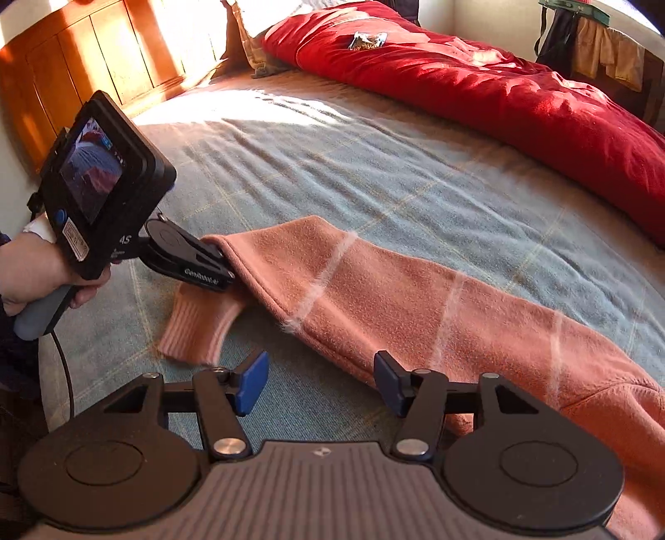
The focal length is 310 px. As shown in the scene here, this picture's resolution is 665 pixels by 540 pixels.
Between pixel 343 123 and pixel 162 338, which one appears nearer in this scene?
pixel 162 338

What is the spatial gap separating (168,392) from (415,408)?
2.85 inches

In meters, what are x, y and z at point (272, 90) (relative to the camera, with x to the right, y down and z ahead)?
(-0.132, -0.509, 0.684)

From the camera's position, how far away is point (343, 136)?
466mm

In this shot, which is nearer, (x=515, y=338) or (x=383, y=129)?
(x=515, y=338)

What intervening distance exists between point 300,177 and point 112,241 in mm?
296

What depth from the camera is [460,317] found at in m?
0.24

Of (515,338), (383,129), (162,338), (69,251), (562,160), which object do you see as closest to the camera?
(69,251)

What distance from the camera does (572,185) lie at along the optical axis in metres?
0.35

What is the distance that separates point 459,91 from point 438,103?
0.05 metres

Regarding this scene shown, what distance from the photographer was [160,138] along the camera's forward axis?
22.32 inches

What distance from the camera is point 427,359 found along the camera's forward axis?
21.9 cm

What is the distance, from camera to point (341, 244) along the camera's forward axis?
0.30 meters

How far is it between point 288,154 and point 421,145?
21.1 centimetres

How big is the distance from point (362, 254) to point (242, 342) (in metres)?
0.14

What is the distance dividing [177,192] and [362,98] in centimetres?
43.9

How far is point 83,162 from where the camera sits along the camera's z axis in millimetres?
130

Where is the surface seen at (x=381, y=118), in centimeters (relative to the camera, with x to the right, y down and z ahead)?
(10.9, -31.3, 50.9)

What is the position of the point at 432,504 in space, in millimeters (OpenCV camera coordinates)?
(19, 37, 41)

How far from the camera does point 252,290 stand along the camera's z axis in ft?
0.83

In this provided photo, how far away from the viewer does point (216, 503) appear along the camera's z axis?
0.135 ft

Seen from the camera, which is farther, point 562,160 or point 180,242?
point 562,160

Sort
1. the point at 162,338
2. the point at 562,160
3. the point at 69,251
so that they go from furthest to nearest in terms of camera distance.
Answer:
the point at 562,160, the point at 162,338, the point at 69,251
